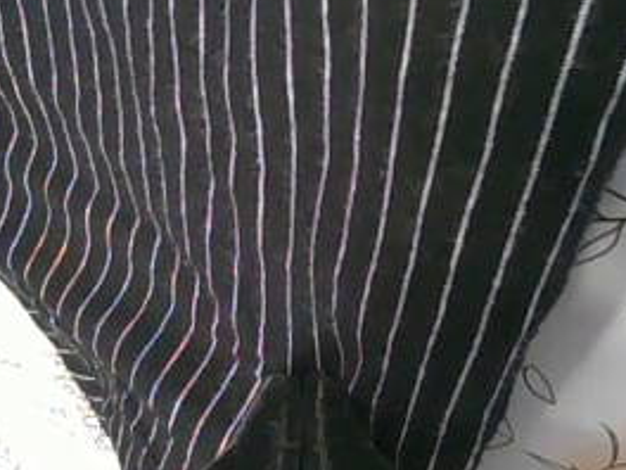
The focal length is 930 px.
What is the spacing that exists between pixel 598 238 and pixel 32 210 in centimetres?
10.7

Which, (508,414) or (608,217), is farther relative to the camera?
(508,414)

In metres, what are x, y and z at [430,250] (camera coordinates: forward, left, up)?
(0.116, -0.015, -0.002)

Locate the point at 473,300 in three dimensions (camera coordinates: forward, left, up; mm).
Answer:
(116, -20, -8)

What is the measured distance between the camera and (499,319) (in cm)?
11.6

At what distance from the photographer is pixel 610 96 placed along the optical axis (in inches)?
3.76

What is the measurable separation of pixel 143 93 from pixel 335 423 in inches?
2.20

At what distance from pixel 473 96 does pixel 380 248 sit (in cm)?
2.6

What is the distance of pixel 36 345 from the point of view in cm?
21.7

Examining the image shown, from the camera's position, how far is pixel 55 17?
5.62 inches

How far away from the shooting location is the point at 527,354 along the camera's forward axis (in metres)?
0.122

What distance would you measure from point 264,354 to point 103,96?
0.047 meters

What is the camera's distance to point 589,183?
0.102 m

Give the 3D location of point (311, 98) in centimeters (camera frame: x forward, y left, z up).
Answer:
(11.7, 0.0, 1.7)

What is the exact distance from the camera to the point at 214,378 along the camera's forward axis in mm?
157

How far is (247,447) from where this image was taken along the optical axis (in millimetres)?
108

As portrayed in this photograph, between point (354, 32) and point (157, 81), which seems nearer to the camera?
point (354, 32)

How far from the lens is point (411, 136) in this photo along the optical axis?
110 mm

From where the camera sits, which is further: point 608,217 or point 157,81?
point 157,81

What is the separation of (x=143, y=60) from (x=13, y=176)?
0.052 m
